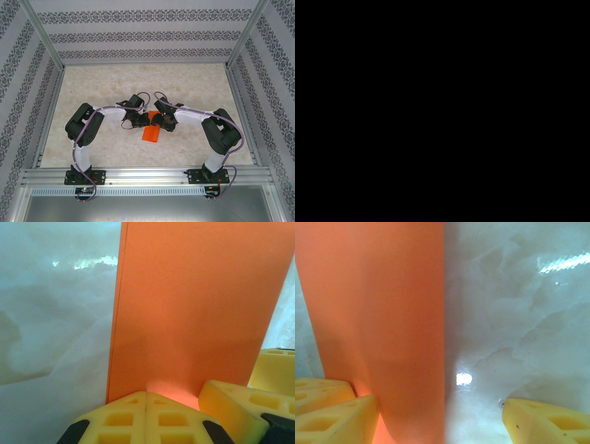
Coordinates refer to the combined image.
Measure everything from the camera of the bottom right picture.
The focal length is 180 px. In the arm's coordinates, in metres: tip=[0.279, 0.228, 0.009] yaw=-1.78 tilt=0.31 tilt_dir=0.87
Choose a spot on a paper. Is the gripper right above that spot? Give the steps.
Paper: at (378, 305)
Going straight down, the gripper lands at: (443, 403)
Offset right in the picture ≈ -0.029 m
Offset up in the picture ≈ 0.050 m
Picture right, in the arm's axes = (cos(yaw), sin(yaw)) = (cos(-1.78), sin(-1.78)) = (-0.208, -0.978)
Picture up, in the arm's axes = (-sin(yaw), cos(yaw)) = (0.978, -0.208)
Move = offset right × picture right + offset up × picture up = -0.029 × (-0.208, -0.978) + 0.050 × (0.978, -0.208) = (0.055, 0.018) m
Goal = tip + move = (0.279, 0.228) + (0.055, 0.018) = (0.334, 0.246) m
Distance to move = √(0.055² + 0.018²) = 0.058 m
Lined up (within 0.02 m)? 0.058 ≥ 0.02, so no
